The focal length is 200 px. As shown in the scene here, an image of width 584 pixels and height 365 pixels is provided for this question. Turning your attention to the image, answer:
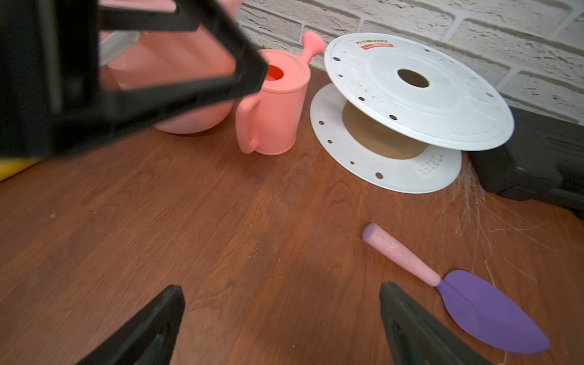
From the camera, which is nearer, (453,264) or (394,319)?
(394,319)

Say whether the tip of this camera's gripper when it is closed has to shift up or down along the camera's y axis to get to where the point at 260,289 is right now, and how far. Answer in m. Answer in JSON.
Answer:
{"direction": "down", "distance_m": 0.067}

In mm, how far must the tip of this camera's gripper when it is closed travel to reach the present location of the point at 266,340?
157

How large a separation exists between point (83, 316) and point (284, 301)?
0.205 meters

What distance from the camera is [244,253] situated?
256mm

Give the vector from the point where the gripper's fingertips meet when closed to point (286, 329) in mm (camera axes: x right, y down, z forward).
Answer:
(3, 98, 123)

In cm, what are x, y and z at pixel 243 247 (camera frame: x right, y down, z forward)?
(-5.1, 8.0, 26.0)

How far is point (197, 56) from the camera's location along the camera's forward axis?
25.2 cm

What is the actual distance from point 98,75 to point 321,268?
0.257 meters

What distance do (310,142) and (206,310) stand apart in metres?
0.282

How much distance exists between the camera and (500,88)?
467 mm

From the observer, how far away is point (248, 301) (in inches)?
8.99

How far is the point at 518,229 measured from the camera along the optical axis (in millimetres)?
320

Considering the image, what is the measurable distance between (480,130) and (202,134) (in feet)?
1.372

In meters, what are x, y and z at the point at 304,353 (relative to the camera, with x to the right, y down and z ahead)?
(0.022, 0.165, 0.208)

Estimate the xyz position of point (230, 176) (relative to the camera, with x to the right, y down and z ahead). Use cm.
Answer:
(-8.2, -0.5, 31.5)

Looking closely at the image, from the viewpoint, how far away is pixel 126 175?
0.297 m

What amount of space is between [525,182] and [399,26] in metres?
0.360

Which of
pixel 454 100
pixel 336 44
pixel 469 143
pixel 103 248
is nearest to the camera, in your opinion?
pixel 103 248

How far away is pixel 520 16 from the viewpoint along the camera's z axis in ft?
1.268

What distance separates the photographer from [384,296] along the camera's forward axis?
93 millimetres

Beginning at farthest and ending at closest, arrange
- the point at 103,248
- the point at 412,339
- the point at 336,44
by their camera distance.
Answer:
the point at 336,44, the point at 103,248, the point at 412,339

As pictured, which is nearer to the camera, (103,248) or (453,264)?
(103,248)

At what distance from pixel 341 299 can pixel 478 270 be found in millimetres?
202

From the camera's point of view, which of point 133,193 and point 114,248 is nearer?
point 114,248

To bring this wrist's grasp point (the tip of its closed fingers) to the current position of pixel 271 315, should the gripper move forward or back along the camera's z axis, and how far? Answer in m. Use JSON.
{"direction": "forward", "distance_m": 0.129}

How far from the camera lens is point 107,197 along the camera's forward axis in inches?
10.87
